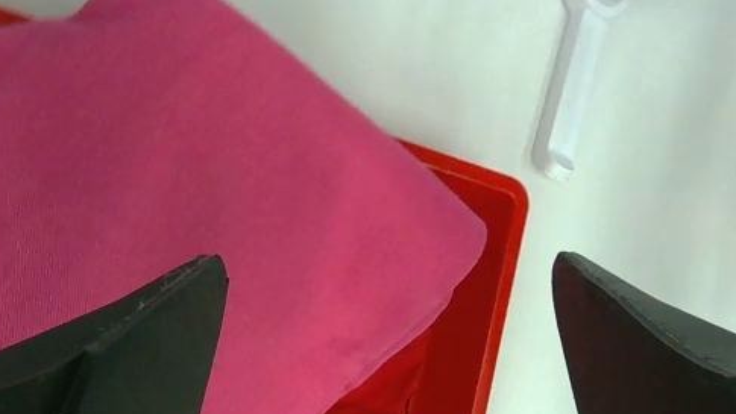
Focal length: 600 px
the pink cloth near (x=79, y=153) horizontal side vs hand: Left
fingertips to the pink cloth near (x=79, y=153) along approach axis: 0.103 m
